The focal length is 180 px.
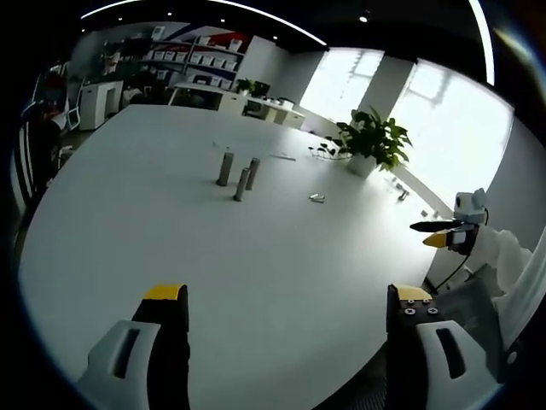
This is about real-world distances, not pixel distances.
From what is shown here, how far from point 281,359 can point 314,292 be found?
10.8cm

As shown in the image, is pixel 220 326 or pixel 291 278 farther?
pixel 291 278

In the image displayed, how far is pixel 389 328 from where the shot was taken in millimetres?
71

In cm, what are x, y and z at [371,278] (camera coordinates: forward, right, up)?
(29.6, 16.5, -13.1)

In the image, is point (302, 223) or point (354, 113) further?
point (354, 113)

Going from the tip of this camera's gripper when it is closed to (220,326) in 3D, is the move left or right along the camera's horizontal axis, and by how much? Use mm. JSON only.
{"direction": "left", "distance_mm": 70}

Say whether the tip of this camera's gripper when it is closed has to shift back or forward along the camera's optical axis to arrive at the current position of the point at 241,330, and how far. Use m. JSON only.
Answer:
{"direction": "forward", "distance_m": 0.041}

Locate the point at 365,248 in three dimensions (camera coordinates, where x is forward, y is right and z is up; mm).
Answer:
(365, 179, -89)

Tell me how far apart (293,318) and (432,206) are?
2.407 meters

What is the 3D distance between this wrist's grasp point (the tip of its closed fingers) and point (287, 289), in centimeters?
11.6

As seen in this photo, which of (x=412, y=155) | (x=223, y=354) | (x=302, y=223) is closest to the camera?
(x=223, y=354)

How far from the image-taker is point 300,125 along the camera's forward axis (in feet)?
10.263

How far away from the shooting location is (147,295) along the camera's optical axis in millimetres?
72

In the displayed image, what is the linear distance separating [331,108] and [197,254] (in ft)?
12.174

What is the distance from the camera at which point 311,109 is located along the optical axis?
355.9cm

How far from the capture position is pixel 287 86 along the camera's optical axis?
13.712 feet

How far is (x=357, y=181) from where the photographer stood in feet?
2.515

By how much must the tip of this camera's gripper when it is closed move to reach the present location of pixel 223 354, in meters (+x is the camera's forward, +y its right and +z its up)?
(0.012, -0.063, -0.084)

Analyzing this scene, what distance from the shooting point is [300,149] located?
796 millimetres

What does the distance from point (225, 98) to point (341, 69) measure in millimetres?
2461

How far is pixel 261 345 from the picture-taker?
150 millimetres

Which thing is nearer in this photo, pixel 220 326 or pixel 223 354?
pixel 223 354

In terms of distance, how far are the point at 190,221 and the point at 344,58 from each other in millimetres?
4272

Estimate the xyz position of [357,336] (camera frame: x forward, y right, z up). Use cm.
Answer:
(18.8, 10.2, -17.7)

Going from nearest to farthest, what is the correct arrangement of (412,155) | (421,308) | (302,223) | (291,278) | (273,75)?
(421,308), (291,278), (302,223), (412,155), (273,75)

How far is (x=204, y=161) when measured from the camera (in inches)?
15.58

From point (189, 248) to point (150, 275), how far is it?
2.62 inches
